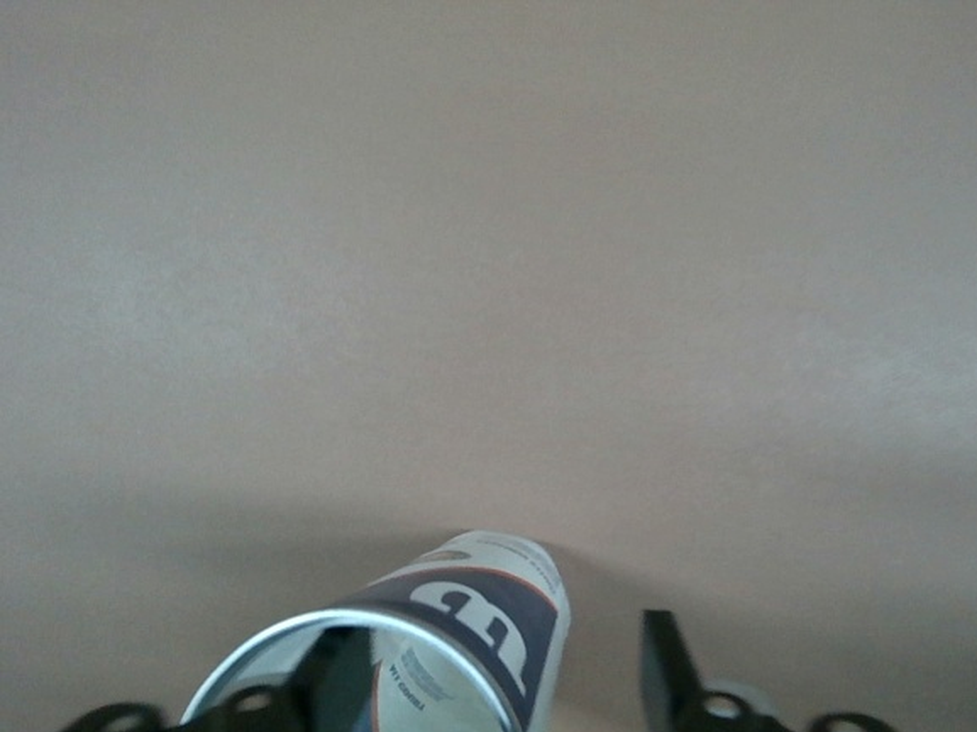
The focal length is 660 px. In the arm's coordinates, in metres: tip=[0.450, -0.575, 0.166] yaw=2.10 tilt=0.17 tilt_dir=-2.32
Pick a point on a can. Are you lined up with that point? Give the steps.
Can: pixel (466, 636)
Going straight down, the gripper lands at: (505, 662)
Gap right in the image ~ -0.007 m
Gap up in the image ~ 0.011 m
Image right, in the arm's axes = (cos(yaw), sin(yaw)) = (cos(2.10), sin(2.10)) = (-0.505, 0.863)
Image up, in the arm's axes = (-sin(yaw), cos(yaw)) = (-0.863, -0.505)
Move = gap right * image right + gap up * image up = -0.007 * (-0.505, 0.863) + 0.011 * (-0.863, -0.505) = (-0.006, -0.012) m
Target = tip + move = (0.450, -0.575) + (-0.006, -0.012) = (0.444, -0.587) m
Length of the move = sqrt((-0.006)**2 + (-0.012)**2) = 0.013 m
Lined up (within 0.02 m)? 0.013 < 0.02, so yes
